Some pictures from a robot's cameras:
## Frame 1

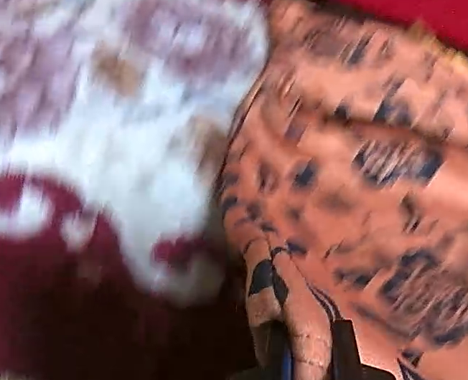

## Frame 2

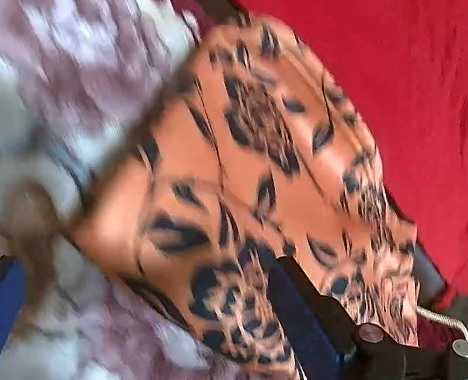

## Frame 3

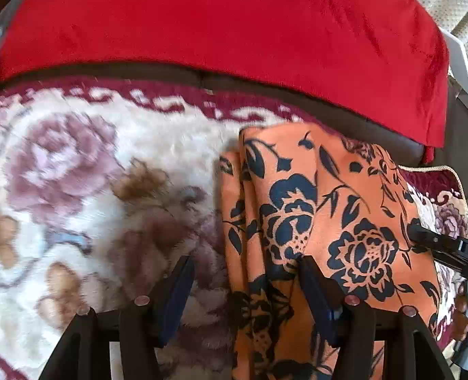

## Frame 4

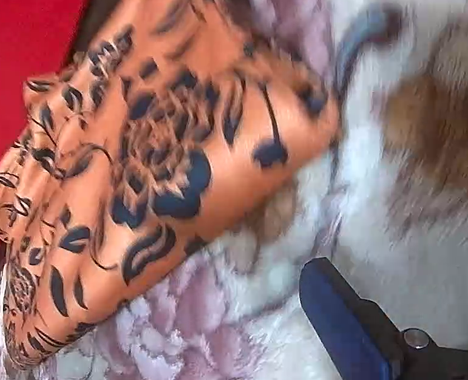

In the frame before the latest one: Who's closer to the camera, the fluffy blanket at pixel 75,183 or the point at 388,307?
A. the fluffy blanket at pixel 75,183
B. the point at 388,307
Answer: B
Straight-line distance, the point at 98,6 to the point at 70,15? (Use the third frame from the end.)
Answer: 1.1 in
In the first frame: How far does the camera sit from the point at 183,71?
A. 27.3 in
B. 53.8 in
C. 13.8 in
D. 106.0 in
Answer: C
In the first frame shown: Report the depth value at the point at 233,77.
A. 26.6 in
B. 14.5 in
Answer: B
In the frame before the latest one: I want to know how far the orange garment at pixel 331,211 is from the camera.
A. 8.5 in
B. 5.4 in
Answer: B
